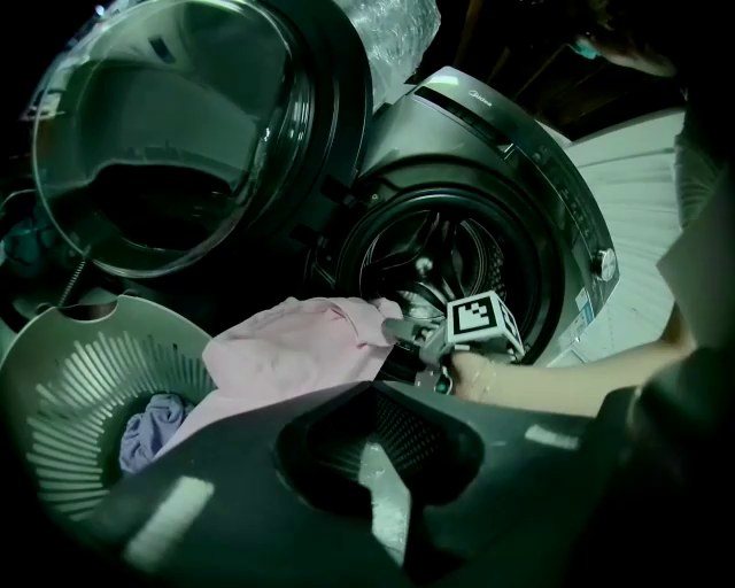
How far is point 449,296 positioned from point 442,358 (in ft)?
1.88

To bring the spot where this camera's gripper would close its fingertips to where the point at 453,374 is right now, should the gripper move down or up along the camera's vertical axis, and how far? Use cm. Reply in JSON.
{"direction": "down", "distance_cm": 4.4}

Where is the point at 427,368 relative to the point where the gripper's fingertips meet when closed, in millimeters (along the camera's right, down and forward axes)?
(68, 41, 97)

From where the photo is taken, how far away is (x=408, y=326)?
0.856 ft

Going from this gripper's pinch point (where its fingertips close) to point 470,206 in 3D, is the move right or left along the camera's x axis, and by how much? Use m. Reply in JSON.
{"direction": "right", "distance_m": 0.151}

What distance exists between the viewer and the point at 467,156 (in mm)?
197

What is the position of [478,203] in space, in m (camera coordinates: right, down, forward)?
(0.171, -0.142, 0.226)

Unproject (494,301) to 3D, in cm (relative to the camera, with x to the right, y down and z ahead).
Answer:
(15.5, 0.8, 18.7)

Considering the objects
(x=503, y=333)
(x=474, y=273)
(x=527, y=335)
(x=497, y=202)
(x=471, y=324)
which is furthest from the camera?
(x=474, y=273)

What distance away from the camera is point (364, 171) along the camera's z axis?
0.811ft

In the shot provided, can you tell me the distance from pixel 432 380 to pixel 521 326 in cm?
22.6

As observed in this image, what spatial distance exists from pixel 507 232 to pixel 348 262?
28.0 cm

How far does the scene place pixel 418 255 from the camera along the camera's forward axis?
0.71 meters

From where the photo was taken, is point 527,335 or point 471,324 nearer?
point 471,324

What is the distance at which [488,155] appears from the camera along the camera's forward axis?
0.19 meters

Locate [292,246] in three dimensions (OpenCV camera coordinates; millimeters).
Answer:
(-120, -76, 254)

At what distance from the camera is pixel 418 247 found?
66.7 cm

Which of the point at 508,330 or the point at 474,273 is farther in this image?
the point at 474,273

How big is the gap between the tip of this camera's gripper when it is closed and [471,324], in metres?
0.14

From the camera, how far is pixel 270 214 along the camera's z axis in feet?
0.64

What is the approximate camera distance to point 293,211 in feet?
0.69

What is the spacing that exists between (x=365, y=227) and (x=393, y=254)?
44.4cm

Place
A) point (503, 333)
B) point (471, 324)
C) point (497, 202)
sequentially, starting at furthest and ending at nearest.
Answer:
point (497, 202)
point (471, 324)
point (503, 333)

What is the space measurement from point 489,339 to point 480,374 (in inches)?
1.60

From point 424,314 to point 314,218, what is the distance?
0.65m

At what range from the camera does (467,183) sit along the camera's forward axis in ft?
0.71
